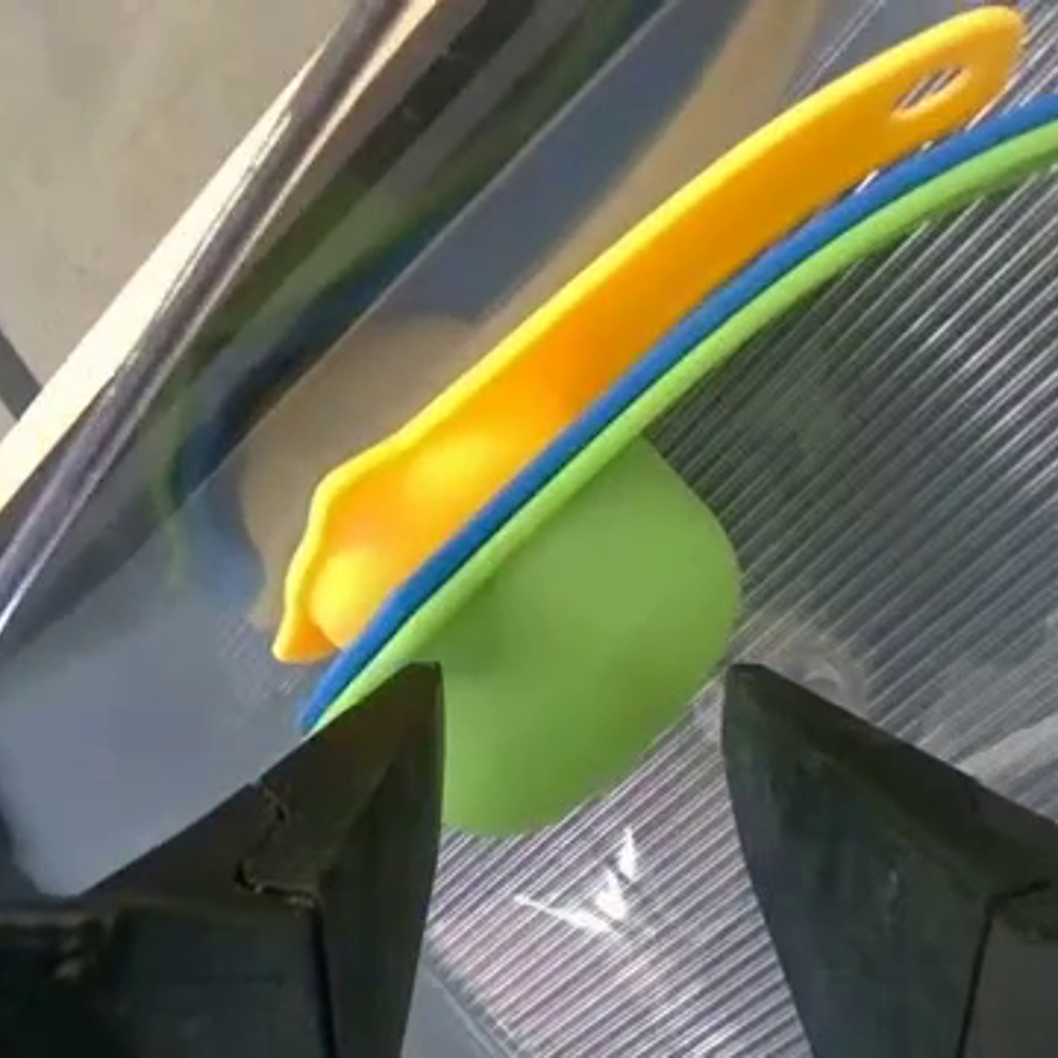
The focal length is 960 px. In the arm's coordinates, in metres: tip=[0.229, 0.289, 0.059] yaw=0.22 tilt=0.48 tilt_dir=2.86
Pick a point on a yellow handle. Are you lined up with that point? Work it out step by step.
Yellow handle: pixel (409, 489)
Where the gripper would land: (631, 668)
Gap right in the image ≈ -0.025 m
Gap up in the image ≈ 0.023 m
Image right, in the arm's axes = (cos(yaw), sin(yaw)) = (cos(0.22), sin(0.22)) = (0.976, 0.218)
Image up, in the arm's axes = (-sin(yaw), cos(yaw)) = (-0.218, 0.976)
Move = gap right · image right + gap up · image up = -0.025 · (0.976, 0.218) + 0.023 · (-0.218, 0.976) = (-0.029, 0.017) m
Target = tip + move = (0.229, 0.289) + (-0.029, 0.017) = (0.200, 0.306) m
Length of the move = √((-0.029)² + 0.017²) = 0.034 m
Lined up (within 0.02 m)? 0.034 ≥ 0.02, so no
